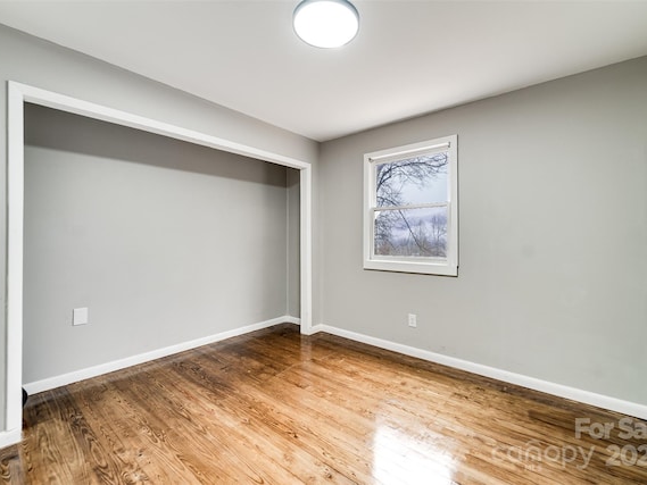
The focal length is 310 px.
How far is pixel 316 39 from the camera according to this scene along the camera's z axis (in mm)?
1727

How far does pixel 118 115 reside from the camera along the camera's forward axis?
7.51 feet

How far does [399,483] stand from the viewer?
1517mm

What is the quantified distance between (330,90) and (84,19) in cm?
164

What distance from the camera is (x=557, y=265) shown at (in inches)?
92.4

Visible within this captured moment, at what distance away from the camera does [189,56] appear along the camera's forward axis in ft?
6.99

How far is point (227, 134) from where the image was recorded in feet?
9.76

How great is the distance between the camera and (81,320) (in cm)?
265

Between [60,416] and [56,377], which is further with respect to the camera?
[56,377]

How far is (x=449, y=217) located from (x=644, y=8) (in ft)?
5.70

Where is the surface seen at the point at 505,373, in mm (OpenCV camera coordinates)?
(1555, 1114, 2584)

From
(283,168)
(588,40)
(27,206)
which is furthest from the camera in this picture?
(283,168)

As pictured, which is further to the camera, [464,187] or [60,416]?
[464,187]

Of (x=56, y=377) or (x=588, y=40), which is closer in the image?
(x=588, y=40)

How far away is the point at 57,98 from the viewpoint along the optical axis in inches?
79.6

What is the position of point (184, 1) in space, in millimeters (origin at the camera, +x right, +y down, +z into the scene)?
(-730, -1274, 1631)

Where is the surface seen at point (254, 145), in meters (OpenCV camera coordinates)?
(-0.72, -1.01, 3.20)

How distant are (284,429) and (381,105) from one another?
2.76 metres

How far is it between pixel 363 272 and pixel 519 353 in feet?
5.54

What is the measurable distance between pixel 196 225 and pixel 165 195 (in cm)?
44

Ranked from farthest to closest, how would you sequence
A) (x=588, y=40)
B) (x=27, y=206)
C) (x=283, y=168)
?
(x=283, y=168) → (x=27, y=206) → (x=588, y=40)

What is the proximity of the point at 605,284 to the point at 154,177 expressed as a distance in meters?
3.96

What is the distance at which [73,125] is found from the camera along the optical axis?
2599mm
